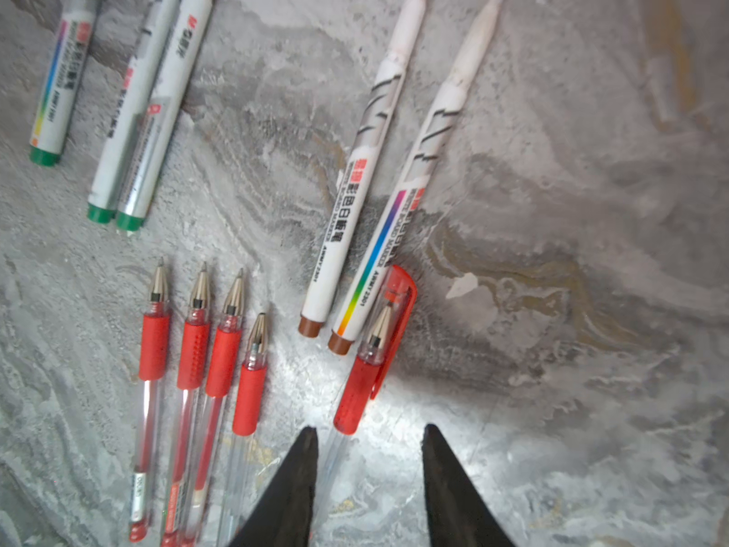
The range from the camera to the spot at (92,263) is sixteen centimetres.
Between the spot at (686,111) and the spot at (283,20), the more distant from the lens is the spot at (283,20).
The spot at (516,473) is at a depth of eleven centimetres.
Seen from the camera, the spot at (141,236) lies at a depth of fifteen centimetres.
